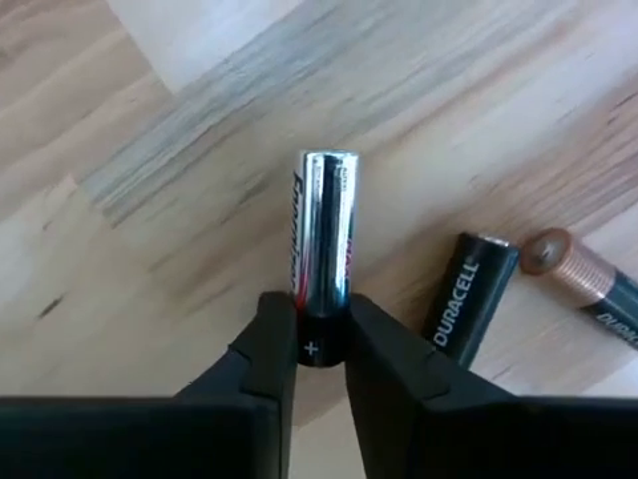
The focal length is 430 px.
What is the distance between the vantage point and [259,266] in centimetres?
10.3

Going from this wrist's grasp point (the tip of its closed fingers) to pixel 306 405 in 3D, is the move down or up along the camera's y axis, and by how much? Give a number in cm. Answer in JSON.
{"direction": "down", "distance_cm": 2.5}

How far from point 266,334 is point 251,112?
0.047 metres

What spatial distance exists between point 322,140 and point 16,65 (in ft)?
0.212

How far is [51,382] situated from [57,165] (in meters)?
0.055

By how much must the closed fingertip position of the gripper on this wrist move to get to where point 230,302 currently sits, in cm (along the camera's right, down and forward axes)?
(-2.2, -0.5, -0.6)

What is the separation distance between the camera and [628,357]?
13.3 centimetres

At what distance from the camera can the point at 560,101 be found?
0.106 m

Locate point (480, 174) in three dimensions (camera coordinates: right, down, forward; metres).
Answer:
(0.039, -0.015, 0.107)

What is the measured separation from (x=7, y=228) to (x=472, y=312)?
0.107 metres

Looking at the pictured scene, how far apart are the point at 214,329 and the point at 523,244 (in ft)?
0.267

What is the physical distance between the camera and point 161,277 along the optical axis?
0.325 ft

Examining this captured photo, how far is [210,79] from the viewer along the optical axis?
0.292 ft

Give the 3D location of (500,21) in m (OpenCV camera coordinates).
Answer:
(0.039, -0.048, 0.098)

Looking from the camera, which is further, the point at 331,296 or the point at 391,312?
the point at 391,312

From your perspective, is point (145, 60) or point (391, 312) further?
point (391, 312)

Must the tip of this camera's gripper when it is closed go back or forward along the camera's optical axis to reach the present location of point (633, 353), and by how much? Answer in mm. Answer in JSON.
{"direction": "forward", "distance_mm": 23}

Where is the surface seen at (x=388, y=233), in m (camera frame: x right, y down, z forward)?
(0.017, -0.001, 0.107)

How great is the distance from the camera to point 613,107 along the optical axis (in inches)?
4.28

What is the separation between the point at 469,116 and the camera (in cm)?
10.3

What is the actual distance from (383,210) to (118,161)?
0.061m

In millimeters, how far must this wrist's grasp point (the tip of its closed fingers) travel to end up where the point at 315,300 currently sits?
18

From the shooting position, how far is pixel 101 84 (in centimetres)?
8.5

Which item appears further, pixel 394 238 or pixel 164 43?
pixel 394 238

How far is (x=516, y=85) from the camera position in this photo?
0.103 metres
